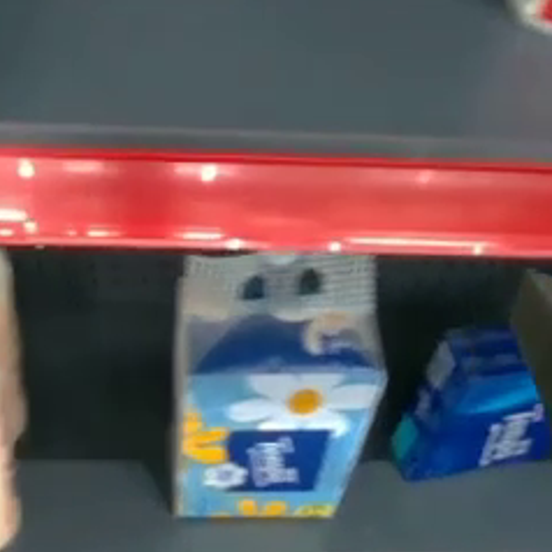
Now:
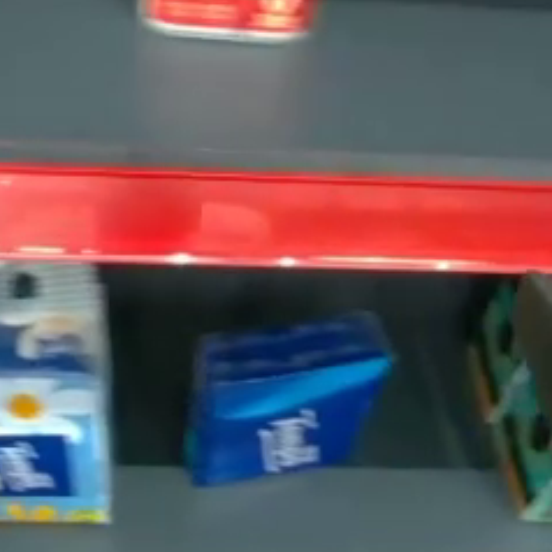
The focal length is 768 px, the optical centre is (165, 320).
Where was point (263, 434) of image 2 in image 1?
[493, 429]
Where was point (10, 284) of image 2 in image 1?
[297, 280]
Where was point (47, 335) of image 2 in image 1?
[328, 330]
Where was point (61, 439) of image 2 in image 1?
[325, 434]
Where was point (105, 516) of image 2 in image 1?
[332, 510]
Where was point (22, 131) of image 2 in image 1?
[475, 127]
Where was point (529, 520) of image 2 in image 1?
out of view
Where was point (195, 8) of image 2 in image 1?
out of view
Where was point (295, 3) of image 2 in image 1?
out of view
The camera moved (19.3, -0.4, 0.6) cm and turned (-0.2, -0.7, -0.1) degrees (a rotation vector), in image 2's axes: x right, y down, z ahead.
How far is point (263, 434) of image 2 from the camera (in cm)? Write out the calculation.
Match in image 1: (493, 429)
Lens distortion: small
Without the rotation = (493, 429) rotated by (0.2, 0.7, 0.1) degrees = (504, 427)
Disparity in x = 504 - 263 = 241 px
Pixels from centre = 504 - 165 = 339 px
Depth = (focal length · move right - pixels from centre · move ahead) / disparity = (768 · 19.3 - 339 · 0.6) / 241 = (14822.4 - 203.4) / 241 = 14619 / 241 = 60.7 cm
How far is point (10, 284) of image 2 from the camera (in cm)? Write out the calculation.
Match in image 1: (297, 280)
Lens distortion: small
Without the rotation = (297, 280) rotated by (0.2, 0.7, 0.1) degrees = (307, 277)
Disparity in x = 307 - 10 = 297 px
Pixels from centre = 307 - 165 = 142 px
Depth = (focal length · move right - pixels from centre · move ahead) / disparity = (768 · 19.3 - 142 · 0.6) / 297 = (14822.4 - 85.2) / 297 = 14737.2 / 297 = 49.6 cm
